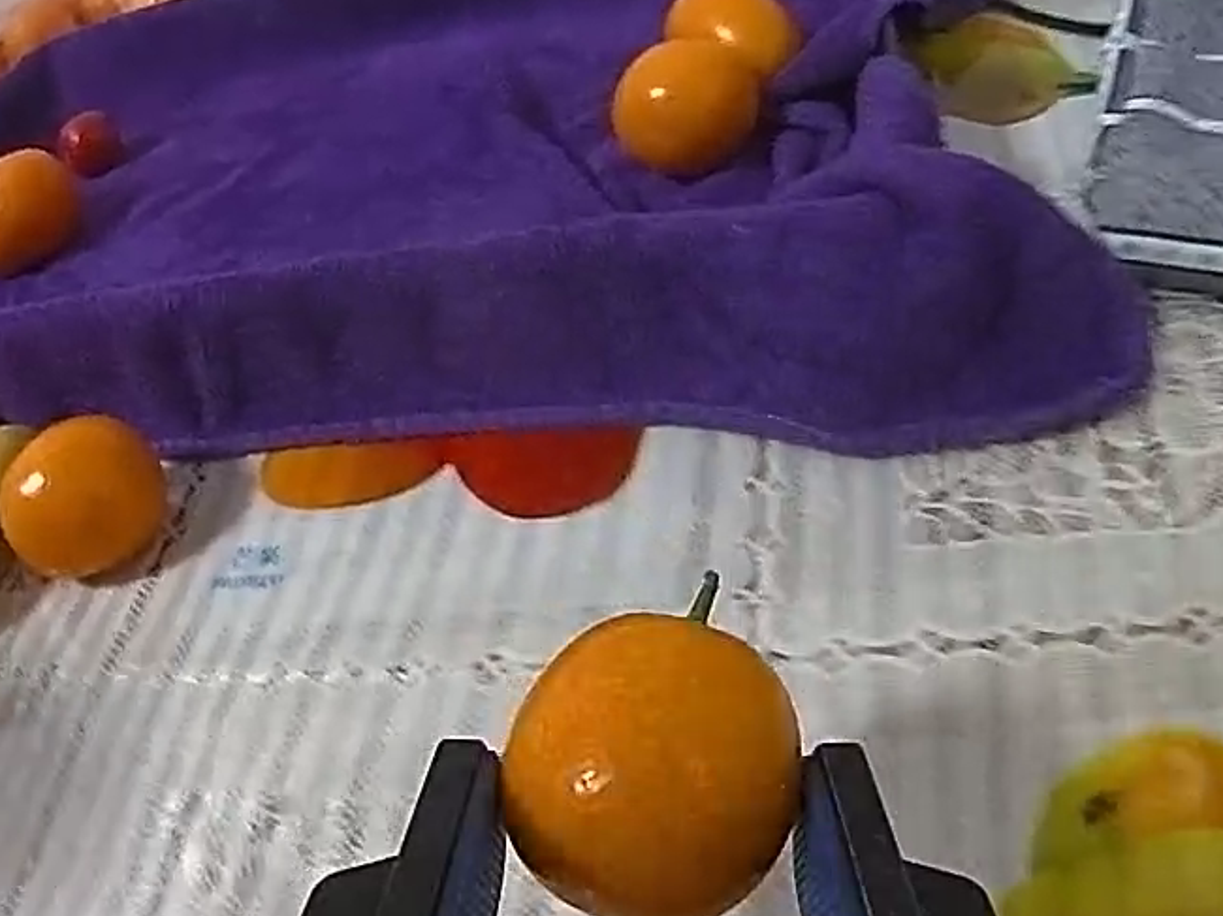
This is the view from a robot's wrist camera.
In comparison with the purple towel at (369, 215), is the small orange at (683, 113) positioned left or right in the photo? right
Is the small orange at (683, 113) too broad to fit between fingers with a 1 centimeter opening? Return a boolean. True
